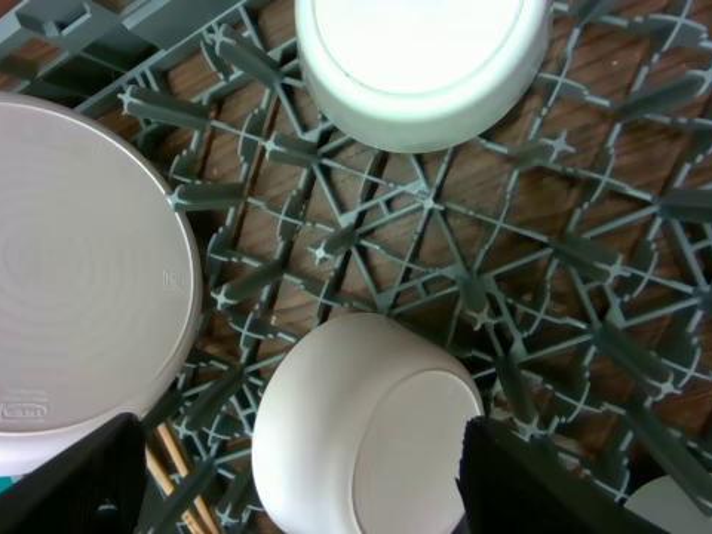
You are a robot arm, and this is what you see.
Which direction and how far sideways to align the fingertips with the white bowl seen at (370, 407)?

Should be 1.1 inches to the right.

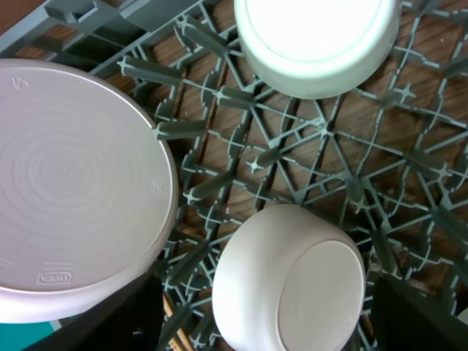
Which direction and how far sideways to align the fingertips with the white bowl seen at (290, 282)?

Should be 0.6 inches to the right.

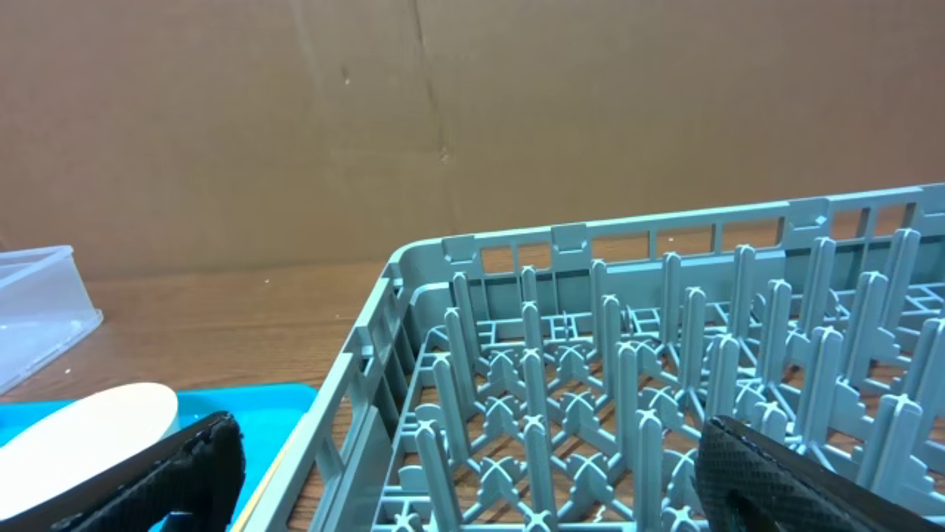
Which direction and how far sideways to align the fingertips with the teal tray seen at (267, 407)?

Should be 6.8 inches to the left.

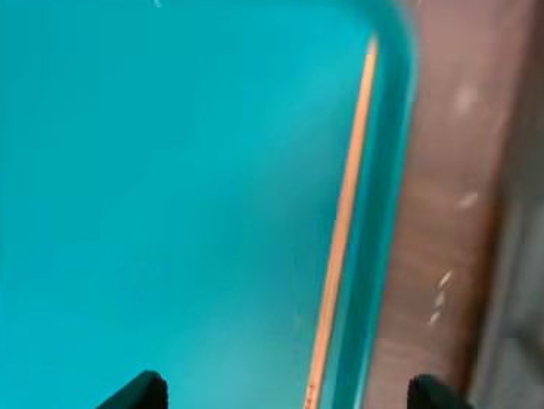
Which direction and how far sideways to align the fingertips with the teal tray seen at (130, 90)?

Should be 3.2 inches to the left.

